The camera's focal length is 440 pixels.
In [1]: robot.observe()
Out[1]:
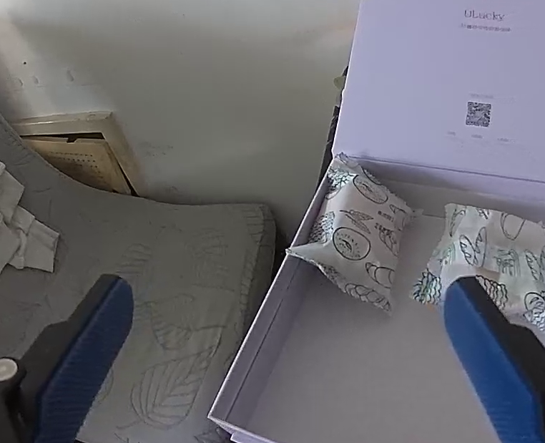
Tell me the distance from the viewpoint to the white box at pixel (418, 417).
About 10.1 inches from the camera.
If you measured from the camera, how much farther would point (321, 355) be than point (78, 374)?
Depth difference is 8.6 inches.
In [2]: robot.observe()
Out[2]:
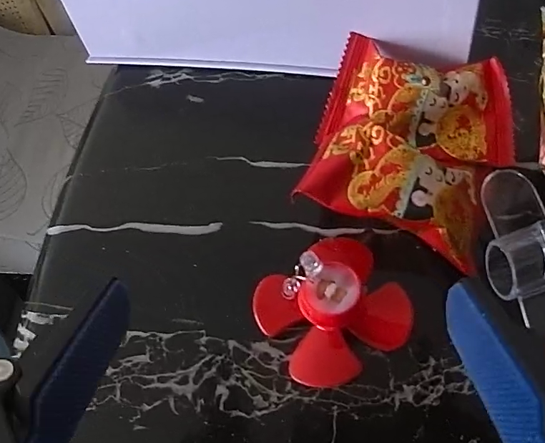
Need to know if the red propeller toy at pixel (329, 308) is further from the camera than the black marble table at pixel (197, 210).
no
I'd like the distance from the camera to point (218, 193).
7.5 inches or so.
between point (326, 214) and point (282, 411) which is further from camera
Farther: point (326, 214)
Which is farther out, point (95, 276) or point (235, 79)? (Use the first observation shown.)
The farther one is point (95, 276).
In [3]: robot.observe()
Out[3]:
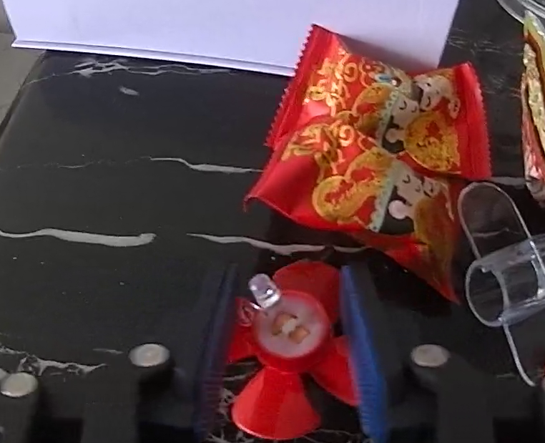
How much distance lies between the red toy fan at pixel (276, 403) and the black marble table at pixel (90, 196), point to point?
It's about 4.0 inches.
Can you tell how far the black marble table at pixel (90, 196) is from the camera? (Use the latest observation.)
The black marble table at pixel (90, 196) sits about 6.2 inches away.
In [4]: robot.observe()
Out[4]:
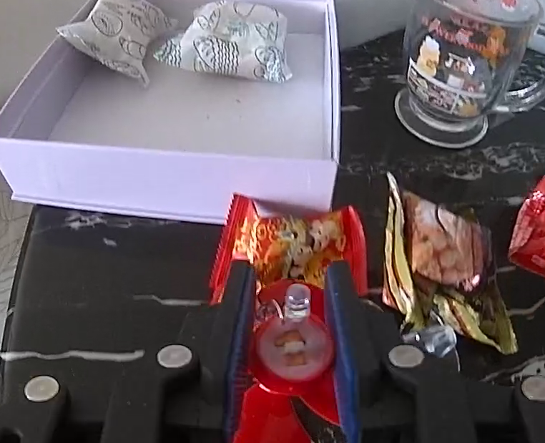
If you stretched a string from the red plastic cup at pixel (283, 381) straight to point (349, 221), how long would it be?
Straight line: 6.6 inches.
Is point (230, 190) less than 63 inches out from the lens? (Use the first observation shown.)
yes
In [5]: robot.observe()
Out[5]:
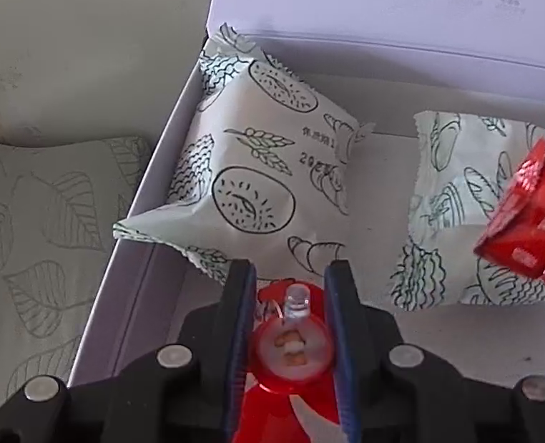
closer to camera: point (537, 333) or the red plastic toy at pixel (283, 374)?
The red plastic toy at pixel (283, 374), it seems.
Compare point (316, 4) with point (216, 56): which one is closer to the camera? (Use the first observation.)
That would be point (316, 4).
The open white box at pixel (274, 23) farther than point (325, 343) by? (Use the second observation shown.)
Close to 1.8 inches.
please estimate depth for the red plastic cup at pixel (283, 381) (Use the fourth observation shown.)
Roughly 3.8 inches.
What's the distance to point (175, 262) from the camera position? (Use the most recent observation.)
That's 6.7 inches.
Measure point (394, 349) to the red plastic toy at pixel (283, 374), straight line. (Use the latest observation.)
Estimated: 1.0 inches.
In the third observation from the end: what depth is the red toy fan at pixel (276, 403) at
Around 4.4 inches.
